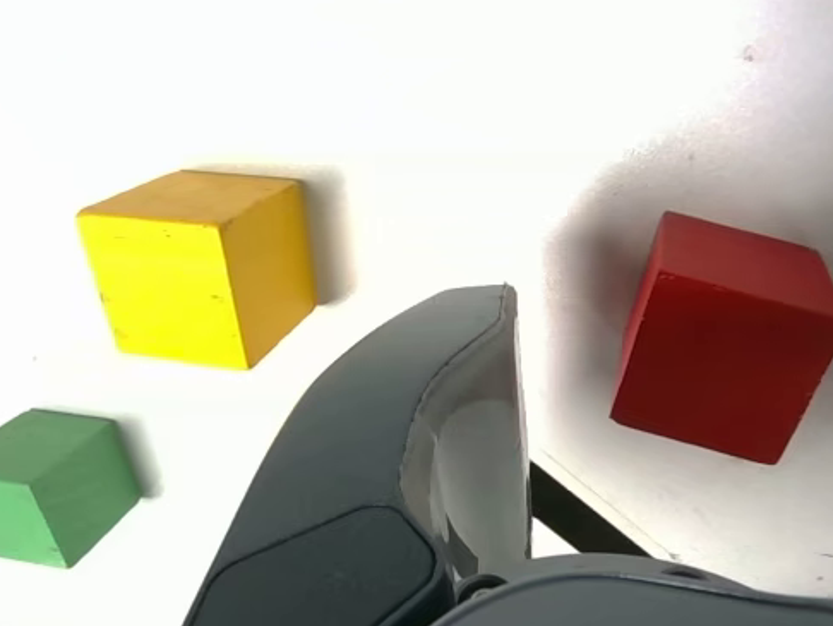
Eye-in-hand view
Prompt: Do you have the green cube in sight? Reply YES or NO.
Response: YES

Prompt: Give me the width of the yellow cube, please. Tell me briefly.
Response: Measured across, the yellow cube comes to 5.6 cm.

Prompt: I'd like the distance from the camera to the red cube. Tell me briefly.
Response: The camera is separated from the red cube by 14.0 cm.

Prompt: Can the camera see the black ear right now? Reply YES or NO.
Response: NO

